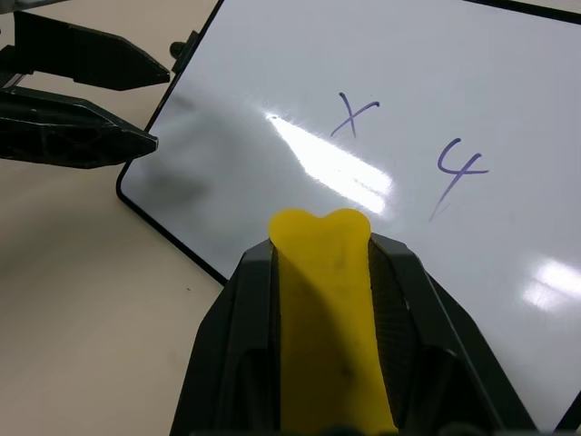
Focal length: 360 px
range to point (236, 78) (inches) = 9.3
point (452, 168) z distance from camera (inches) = 6.9
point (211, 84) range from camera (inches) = 9.5
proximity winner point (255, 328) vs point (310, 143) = point (255, 328)
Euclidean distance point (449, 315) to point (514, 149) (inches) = 5.3
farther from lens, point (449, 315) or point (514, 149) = point (514, 149)
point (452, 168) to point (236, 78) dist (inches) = 5.7
